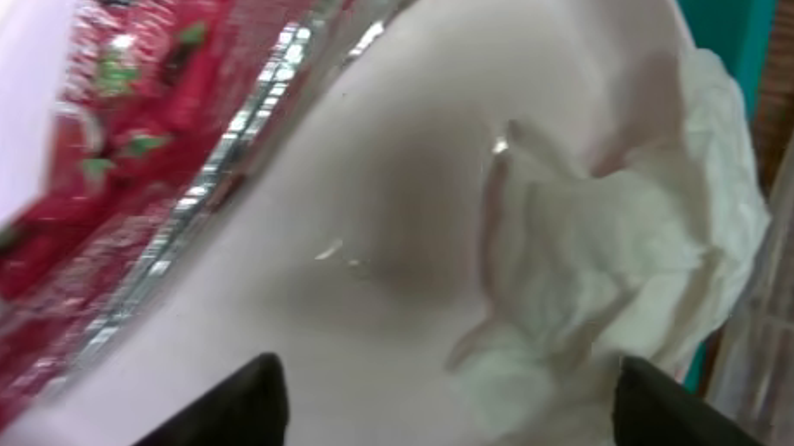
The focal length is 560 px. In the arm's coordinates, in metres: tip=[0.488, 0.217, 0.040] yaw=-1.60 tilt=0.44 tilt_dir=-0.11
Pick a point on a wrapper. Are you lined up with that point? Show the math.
Wrapper: pixel (125, 132)
Going straight down, the gripper lands at: (442, 332)
Gap right in the image: about -0.065 m
Gap up in the image: about 0.044 m
Image right, in the arm's axes = (cos(yaw), sin(yaw)) = (cos(-1.60), sin(-1.60)) = (-0.029, -1.000)
Image up, in the arm's axes = (-sin(yaw), cos(yaw)) = (1.000, -0.029)
Move = gap right * image right + gap up * image up = -0.065 * (-0.029, -1.000) + 0.044 * (1.000, -0.029) = (0.046, 0.064) m
Goal = tip + move = (0.488, 0.217) + (0.046, 0.064) = (0.534, 0.281) m
Distance to move = sqrt(0.046^2 + 0.064^2) = 0.079 m
Lined up (within 0.02 m)? 0.079 >= 0.02, so no
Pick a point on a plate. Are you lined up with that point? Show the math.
Plate: pixel (384, 201)
Going straight down, the gripper lands at: (442, 332)
Gap right in the image: about -0.014 m
Gap up in the image: about 0.031 m
Image right, in the arm's axes = (cos(yaw), sin(yaw)) = (cos(-1.60), sin(-1.60)) = (-0.029, -1.000)
Image up, in the arm's axes = (-sin(yaw), cos(yaw)) = (1.000, -0.029)
Move = gap right * image right + gap up * image up = -0.014 * (-0.029, -1.000) + 0.031 * (1.000, -0.029) = (0.031, 0.013) m
Goal = tip + move = (0.488, 0.217) + (0.031, 0.013) = (0.519, 0.230) m
Distance to move = sqrt(0.031^2 + 0.013^2) = 0.034 m
Lined up (within 0.02 m)? 0.034 >= 0.02, so no
